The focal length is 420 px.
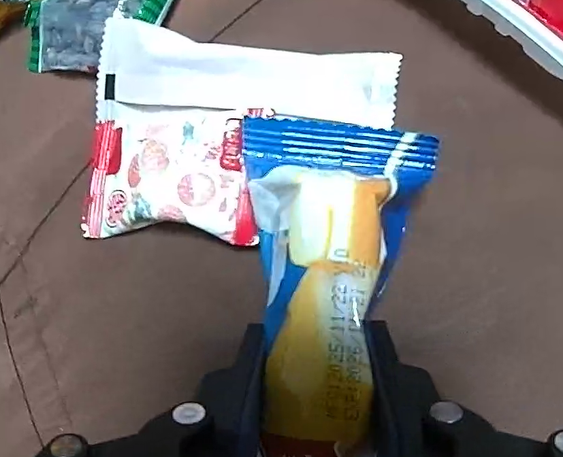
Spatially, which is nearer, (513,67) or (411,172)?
(411,172)

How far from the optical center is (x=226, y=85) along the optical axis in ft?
0.469

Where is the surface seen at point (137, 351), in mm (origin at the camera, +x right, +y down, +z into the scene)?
(-52, 44, 141)

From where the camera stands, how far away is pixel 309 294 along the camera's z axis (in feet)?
0.333

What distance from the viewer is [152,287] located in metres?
0.145

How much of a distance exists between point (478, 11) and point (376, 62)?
2.68 inches

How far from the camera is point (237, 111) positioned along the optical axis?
0.142 metres

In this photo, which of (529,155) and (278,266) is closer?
(278,266)

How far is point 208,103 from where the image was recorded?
14.3cm

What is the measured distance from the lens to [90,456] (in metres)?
0.068

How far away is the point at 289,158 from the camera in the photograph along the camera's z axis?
12.0cm

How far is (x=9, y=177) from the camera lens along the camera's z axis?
0.164 m

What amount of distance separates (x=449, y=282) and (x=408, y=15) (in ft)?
0.390

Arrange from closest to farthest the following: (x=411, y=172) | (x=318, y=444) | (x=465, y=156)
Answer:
1. (x=318, y=444)
2. (x=411, y=172)
3. (x=465, y=156)

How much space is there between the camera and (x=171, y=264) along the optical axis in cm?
14.6

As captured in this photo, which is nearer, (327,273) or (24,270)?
(327,273)

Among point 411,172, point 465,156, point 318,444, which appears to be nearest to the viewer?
point 318,444

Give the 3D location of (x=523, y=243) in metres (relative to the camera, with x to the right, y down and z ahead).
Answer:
(0.089, 0.006, 0.136)

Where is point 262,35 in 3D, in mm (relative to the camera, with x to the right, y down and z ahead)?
(-9, -85, 170)

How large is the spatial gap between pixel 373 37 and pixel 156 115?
9.6 cm

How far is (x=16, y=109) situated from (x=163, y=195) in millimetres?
106

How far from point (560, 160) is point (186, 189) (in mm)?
147

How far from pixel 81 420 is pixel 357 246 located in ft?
0.402
